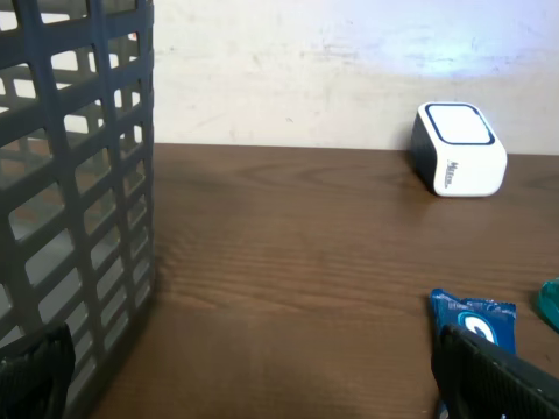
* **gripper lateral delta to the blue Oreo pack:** 7.1 inches to the right
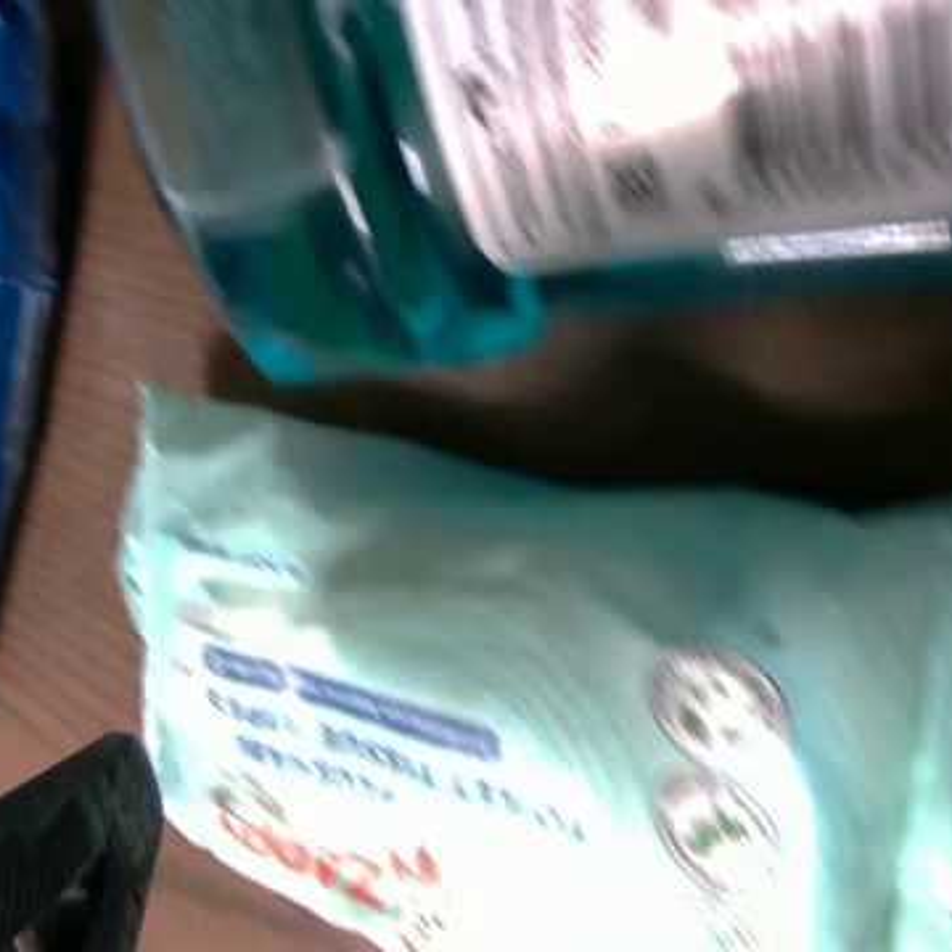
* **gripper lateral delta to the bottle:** 0.4 inches to the left
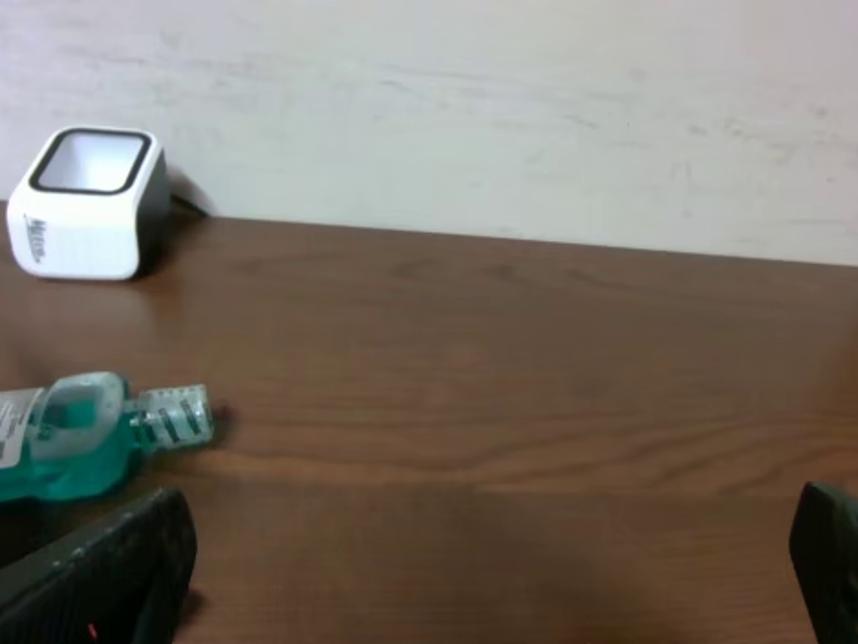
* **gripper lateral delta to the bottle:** 7.7 inches to the left
